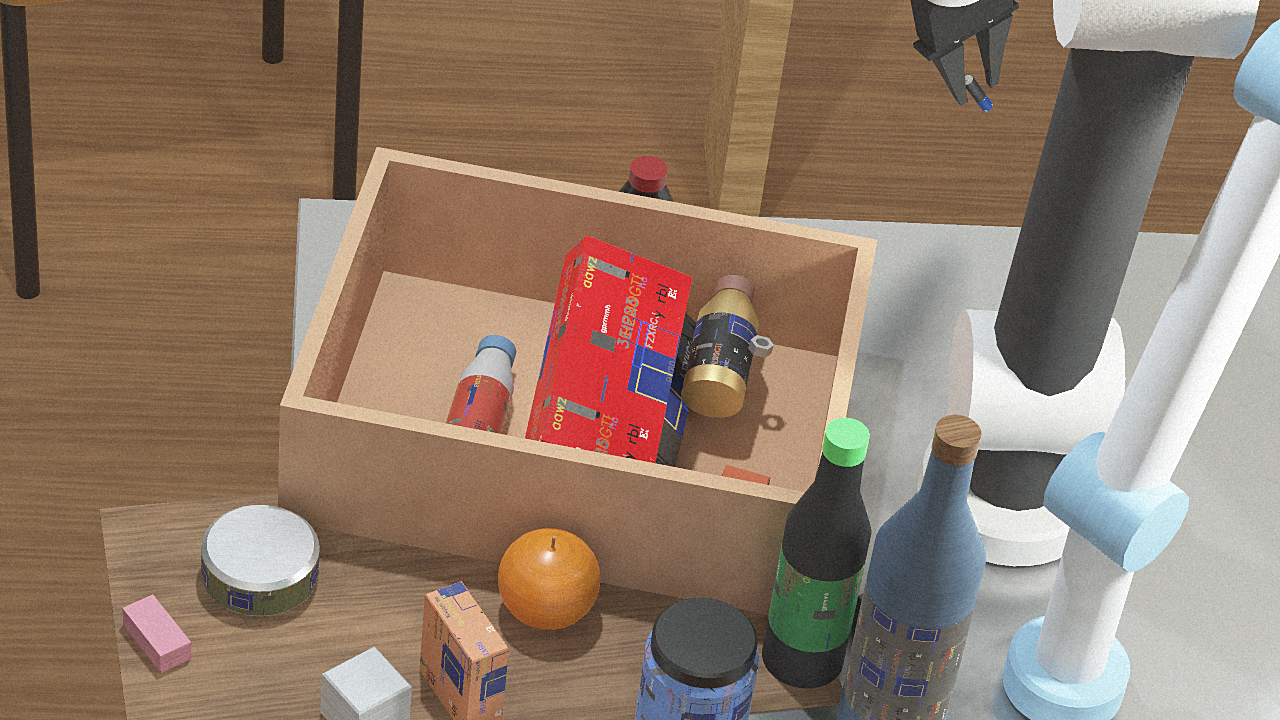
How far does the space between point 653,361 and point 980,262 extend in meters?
0.417

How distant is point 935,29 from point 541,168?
1448 mm

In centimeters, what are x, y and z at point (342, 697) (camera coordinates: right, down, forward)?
(-20.5, 23.2, 212.0)

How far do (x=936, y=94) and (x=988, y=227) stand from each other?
1489mm

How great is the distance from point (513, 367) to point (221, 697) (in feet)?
1.318

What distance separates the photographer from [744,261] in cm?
242.4

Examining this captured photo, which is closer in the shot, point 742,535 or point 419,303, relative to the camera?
point 742,535

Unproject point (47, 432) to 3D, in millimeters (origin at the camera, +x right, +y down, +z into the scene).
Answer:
(-669, 82, 3479)

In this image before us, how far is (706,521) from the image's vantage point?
221.5 centimetres

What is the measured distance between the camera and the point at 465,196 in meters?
2.428

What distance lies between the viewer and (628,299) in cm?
229.0

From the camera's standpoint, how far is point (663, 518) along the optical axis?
222.0 centimetres

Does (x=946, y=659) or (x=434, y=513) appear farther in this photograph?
(x=434, y=513)

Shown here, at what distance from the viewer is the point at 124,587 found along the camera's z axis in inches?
87.78

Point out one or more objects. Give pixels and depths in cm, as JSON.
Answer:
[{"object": "block", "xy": [156, 633], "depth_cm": 217.7}]

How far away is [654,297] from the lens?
230.0 centimetres

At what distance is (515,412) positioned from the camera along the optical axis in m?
2.394

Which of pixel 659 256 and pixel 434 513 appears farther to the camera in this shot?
pixel 659 256
